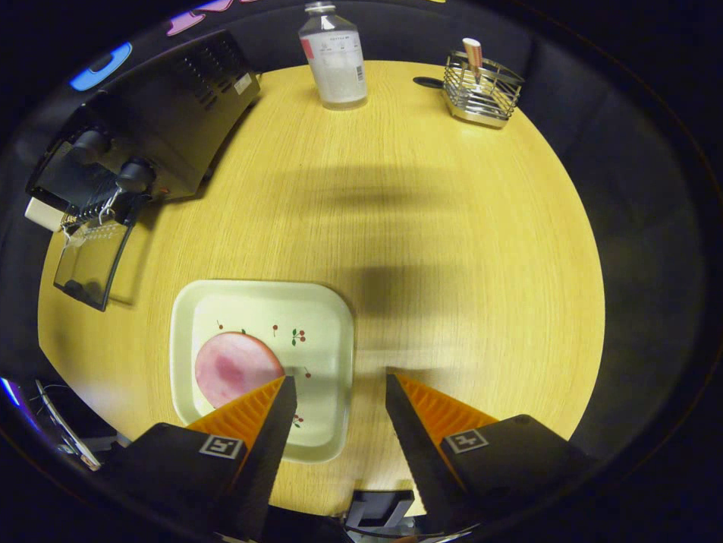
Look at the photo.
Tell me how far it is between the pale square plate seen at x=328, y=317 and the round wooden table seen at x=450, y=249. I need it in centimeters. 10.4 centimeters
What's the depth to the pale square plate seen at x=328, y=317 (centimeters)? 17.1 centimeters
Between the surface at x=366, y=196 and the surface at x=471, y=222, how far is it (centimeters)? 8.7 centimeters
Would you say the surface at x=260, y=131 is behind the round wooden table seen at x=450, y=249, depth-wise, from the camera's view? Yep
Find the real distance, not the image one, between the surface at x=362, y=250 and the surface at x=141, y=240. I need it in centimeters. 26.4 centimeters
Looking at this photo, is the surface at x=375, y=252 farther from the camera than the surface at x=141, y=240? Nope
